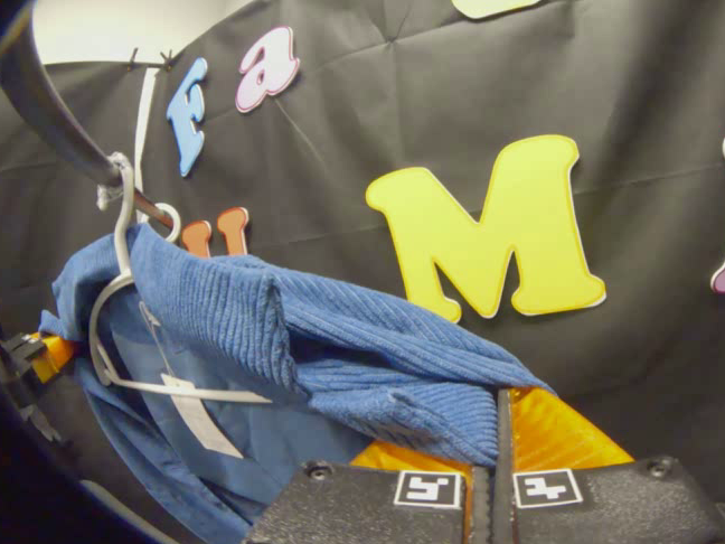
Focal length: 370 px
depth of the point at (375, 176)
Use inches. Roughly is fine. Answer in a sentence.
The range from the camera to the point at (375, 176) is 24 inches.
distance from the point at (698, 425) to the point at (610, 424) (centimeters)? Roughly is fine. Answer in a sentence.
The segment joining the point at (698, 425) and the point at (610, 424) has a length of 20 centimeters.
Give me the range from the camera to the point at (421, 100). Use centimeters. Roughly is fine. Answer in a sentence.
The depth of the point at (421, 100) is 55 centimeters.
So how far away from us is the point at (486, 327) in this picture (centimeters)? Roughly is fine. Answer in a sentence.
Measured from the camera, the point at (486, 327) is 55 centimeters away.
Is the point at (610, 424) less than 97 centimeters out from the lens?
Yes.
